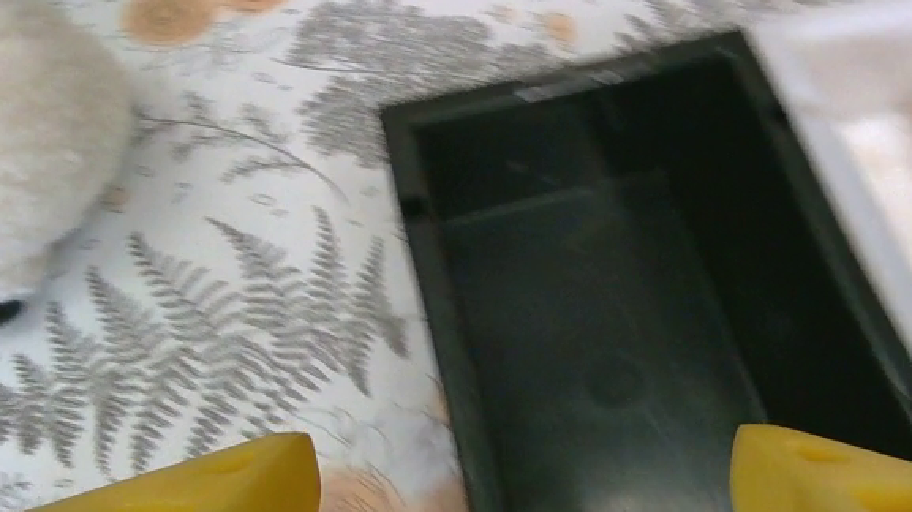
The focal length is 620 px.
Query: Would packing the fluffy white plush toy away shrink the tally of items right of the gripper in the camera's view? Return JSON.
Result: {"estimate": "no"}
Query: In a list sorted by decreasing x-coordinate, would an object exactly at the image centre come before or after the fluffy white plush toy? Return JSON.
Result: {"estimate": "before"}
